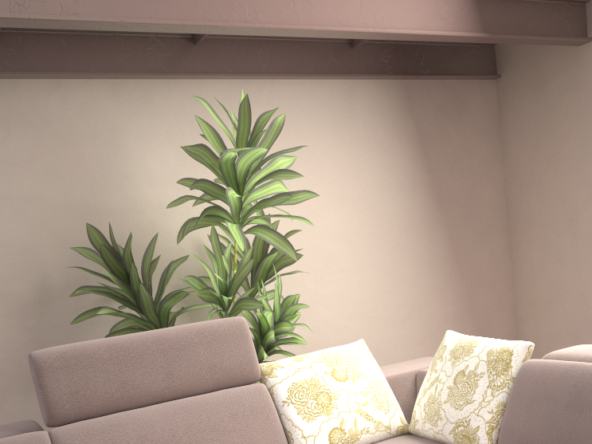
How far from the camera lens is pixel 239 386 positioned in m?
2.70

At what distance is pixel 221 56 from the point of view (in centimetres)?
382

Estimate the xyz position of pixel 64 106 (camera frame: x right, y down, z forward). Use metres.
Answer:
(-1.01, -0.48, 3.48)

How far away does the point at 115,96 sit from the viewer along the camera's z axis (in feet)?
11.8

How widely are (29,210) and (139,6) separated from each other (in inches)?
40.1

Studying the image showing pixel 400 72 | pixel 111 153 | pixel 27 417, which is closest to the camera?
pixel 27 417

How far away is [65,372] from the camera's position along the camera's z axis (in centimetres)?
244

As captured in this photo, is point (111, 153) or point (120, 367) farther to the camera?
point (111, 153)

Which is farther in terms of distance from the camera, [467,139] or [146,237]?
[467,139]

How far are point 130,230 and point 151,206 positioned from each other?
0.16 metres

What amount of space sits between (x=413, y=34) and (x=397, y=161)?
919 millimetres

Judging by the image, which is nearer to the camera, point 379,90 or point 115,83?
point 115,83

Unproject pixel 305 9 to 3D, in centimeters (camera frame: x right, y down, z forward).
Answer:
(5, -84, 325)

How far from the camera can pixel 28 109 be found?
3.41 m

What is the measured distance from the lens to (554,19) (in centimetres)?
389

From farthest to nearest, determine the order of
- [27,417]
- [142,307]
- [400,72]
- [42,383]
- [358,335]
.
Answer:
1. [400,72]
2. [358,335]
3. [27,417]
4. [142,307]
5. [42,383]

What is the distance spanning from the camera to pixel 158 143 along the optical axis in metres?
3.64

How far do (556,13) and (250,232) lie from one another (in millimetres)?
2009

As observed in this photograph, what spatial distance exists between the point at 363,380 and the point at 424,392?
0.24 m

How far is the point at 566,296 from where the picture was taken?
4161 millimetres

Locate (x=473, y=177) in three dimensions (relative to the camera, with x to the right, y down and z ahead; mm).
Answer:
(1073, -264, 4483)

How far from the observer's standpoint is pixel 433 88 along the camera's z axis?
4.40 meters

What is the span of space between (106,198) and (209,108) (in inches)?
28.4
